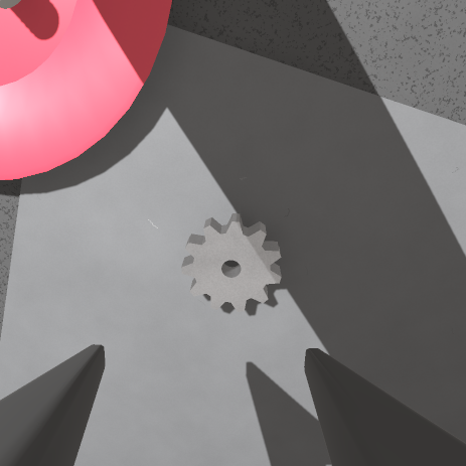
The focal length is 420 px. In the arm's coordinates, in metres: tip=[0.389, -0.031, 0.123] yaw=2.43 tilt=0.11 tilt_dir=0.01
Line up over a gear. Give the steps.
Gear: at (225, 276)
Going straight down, the gripper lands at: (219, 252)
Gap right in the image ≈ 0.004 m
Gap up in the image ≈ -0.014 m
Image right, in the arm's axes = (cos(yaw), sin(yaw)) = (cos(2.43), sin(2.43)) = (-0.757, 0.653)
Image up, in the arm's axes = (-sin(yaw), cos(yaw)) = (-0.653, -0.757)
Move = gap right · image right + gap up · image up = 0.004 · (-0.757, 0.653) + (-0.014) · (-0.653, -0.757) = (0.006, 0.013) m
Target = tip + move = (0.389, -0.031) + (0.006, 0.013) = (0.395, -0.018) m
Length of the move = √(0.006² + 0.013²) = 0.014 m
Lined up to begin with (within 0.02 m)? 0.014 < 0.02, so yes
